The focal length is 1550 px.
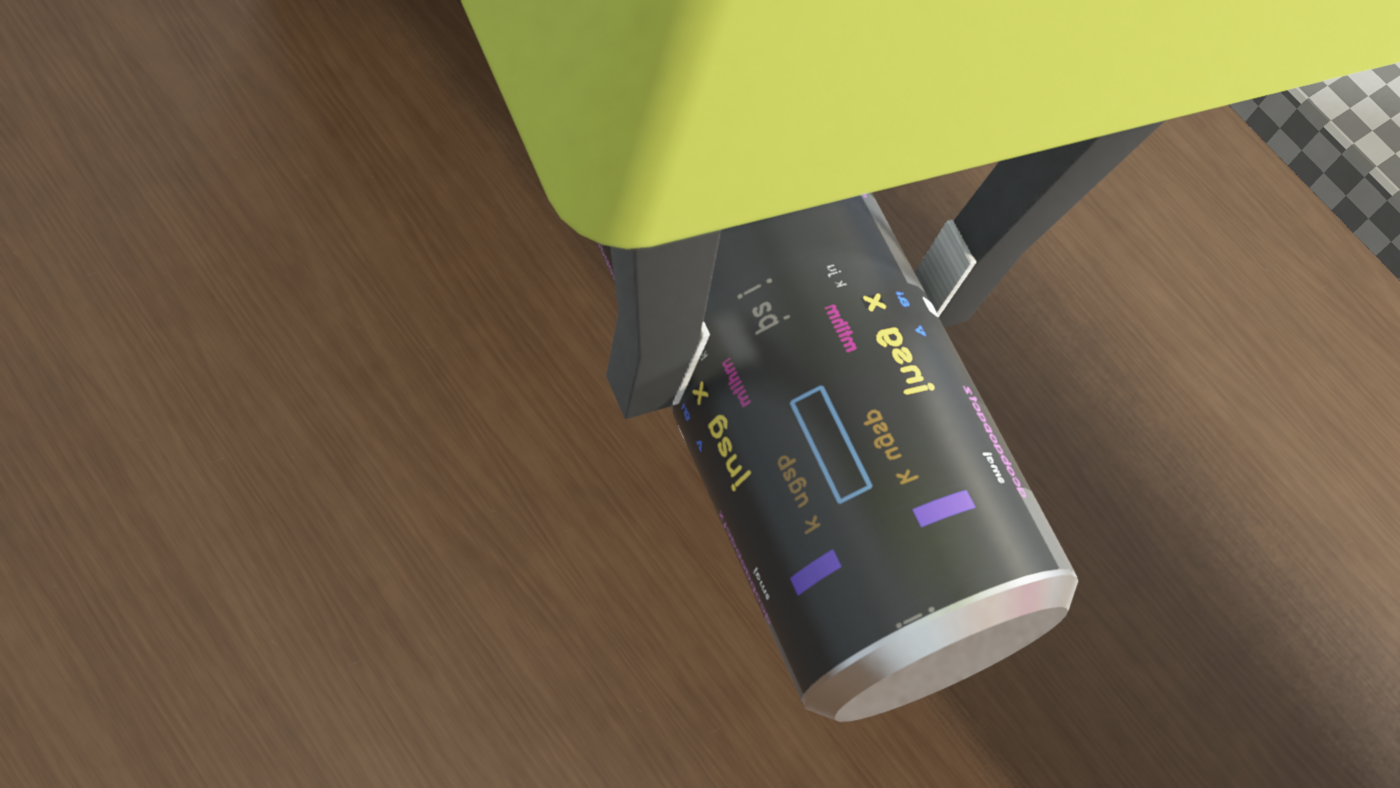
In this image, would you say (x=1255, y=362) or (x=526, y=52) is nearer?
(x=526, y=52)

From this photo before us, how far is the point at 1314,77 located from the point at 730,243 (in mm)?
102

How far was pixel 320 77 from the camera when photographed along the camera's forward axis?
1403 millimetres

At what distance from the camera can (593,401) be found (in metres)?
1.31

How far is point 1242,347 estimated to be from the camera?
4.875ft

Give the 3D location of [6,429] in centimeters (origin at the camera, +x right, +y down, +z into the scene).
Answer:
(-53.2, 2.7, 118.8)

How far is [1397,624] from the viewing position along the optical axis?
1.38m

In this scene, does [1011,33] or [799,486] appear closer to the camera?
[1011,33]

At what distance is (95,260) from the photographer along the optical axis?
1.27 m

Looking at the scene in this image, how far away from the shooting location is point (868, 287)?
27.4 centimetres

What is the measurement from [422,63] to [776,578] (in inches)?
49.06

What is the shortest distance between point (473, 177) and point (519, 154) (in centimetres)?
5.1

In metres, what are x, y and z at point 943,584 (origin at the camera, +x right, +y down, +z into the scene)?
(0.039, 0.031, 0.250)

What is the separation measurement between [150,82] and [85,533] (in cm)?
42.8

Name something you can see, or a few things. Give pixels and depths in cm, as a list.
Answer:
- can (860, 467): 25.9 cm

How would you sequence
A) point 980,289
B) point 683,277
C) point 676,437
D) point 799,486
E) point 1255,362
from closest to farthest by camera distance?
point 683,277, point 799,486, point 980,289, point 676,437, point 1255,362

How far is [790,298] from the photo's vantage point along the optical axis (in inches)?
10.65

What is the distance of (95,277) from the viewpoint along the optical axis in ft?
4.14
